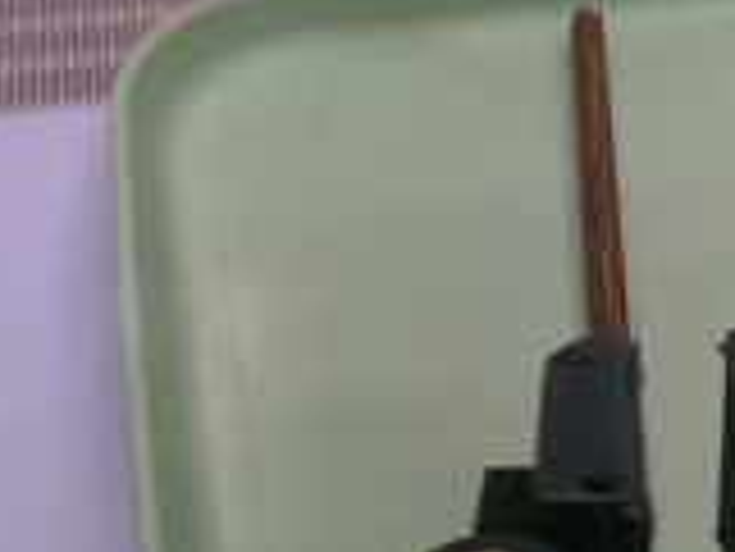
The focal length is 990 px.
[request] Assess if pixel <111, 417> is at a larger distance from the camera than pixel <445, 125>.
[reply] no
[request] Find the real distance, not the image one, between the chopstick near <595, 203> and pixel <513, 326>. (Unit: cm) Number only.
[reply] 3.1
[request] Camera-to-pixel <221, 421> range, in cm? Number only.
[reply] 16.0
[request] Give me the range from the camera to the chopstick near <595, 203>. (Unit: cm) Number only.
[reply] 18.2
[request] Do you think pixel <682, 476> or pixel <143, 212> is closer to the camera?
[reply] pixel <682, 476>
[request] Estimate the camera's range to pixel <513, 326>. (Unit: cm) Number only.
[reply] 16.8
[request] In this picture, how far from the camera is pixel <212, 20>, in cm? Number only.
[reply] 20.8
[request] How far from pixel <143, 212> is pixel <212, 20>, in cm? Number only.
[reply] 4.9
